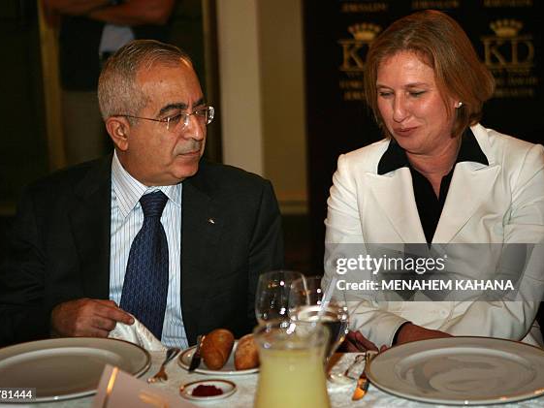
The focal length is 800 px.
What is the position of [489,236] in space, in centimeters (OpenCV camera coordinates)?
(54, 8, 199)

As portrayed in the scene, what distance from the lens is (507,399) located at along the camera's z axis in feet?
3.69

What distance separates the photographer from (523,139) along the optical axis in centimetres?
211

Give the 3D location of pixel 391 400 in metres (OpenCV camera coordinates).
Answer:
(0.18, 0.29, 1.19)

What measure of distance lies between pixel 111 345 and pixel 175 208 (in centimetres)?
59

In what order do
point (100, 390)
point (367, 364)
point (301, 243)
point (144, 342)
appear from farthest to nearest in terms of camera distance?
point (301, 243) → point (144, 342) → point (367, 364) → point (100, 390)

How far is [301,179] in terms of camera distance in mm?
6203

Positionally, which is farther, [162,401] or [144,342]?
[144,342]

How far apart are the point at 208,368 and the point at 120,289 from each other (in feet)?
2.08

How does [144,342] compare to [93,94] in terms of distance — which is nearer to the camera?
[144,342]

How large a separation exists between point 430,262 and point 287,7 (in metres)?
4.48

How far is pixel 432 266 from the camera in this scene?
1.98 m

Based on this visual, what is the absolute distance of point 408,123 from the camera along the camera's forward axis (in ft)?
6.51

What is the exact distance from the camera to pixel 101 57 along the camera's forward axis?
152 inches

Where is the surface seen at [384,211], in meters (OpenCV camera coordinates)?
(0.29, 0.02, 2.04)

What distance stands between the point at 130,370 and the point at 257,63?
2.84 m

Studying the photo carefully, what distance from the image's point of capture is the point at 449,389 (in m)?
1.19

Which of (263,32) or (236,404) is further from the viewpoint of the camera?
(263,32)

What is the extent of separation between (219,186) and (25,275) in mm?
514

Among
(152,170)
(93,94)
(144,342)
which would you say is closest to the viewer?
(144,342)

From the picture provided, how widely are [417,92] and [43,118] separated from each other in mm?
2680

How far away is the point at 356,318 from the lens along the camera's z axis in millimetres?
1928

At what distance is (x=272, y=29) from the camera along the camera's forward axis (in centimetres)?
594
